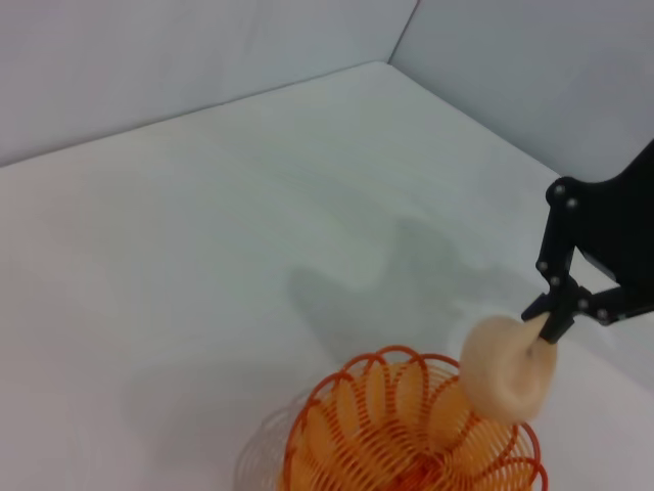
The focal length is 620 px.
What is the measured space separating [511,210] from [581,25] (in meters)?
0.261

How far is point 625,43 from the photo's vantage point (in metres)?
0.761

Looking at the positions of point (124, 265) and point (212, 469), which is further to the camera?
point (124, 265)

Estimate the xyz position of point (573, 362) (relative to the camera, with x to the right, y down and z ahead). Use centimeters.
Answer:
(22.0, 9.9, 54.5)

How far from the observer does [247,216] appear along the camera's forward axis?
1.685 ft

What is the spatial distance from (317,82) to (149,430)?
0.536 m

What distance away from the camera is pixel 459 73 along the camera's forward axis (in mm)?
890

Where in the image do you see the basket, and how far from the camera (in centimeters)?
(409,435), 38.6 centimeters

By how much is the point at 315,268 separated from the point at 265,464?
0.601 feet

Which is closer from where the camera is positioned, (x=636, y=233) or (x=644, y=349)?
(x=636, y=233)

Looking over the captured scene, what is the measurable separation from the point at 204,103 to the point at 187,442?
0.363m

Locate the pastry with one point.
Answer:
[503,366]

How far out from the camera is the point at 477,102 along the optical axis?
35.11 inches

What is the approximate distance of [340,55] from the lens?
78.9cm

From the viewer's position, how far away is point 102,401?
33.9cm

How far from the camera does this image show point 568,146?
84.5 cm

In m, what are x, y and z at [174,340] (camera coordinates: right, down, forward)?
(-0.091, 0.057, 0.389)

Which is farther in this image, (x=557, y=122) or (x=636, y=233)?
(x=557, y=122)

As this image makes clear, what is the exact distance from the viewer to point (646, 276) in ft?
0.912
